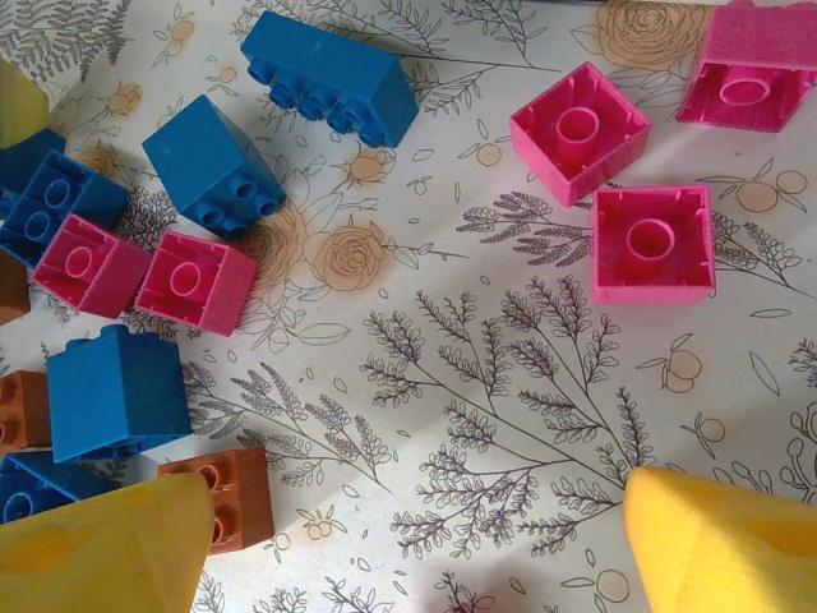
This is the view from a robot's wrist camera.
What is the length of the blue brick at pixel column 338, row 79 at its widest or tallest, whichever is longer (cm)? Format: JSON
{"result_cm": 7.1}
Looking at this photo, what's the depth of the blue brick at pixel column 338, row 79 (cm)? Format: JSON
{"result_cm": 17.4}
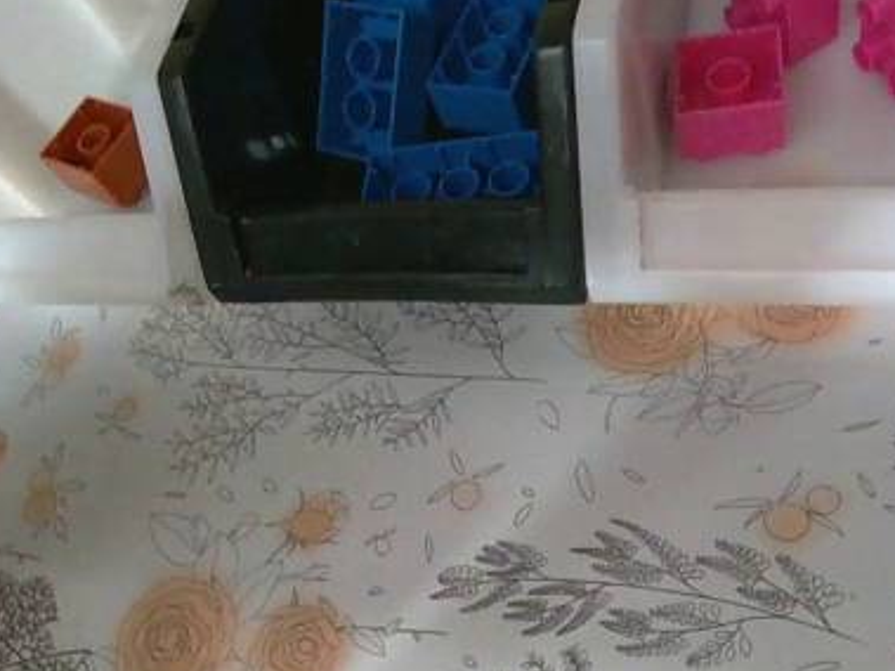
Looking at this photo, what's the depth of the brown-orange lego at pixel column 93, row 152 (cm)? Format: JSON
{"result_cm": 34.0}
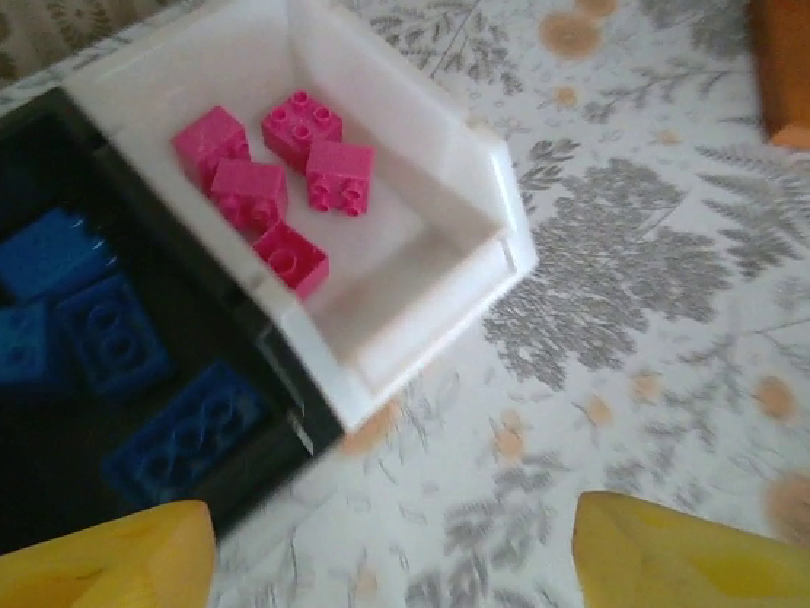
Looking at this photo, what's the depth of the magenta brick at pixel column 297, row 123 (cm)? Format: JSON
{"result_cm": 30.0}
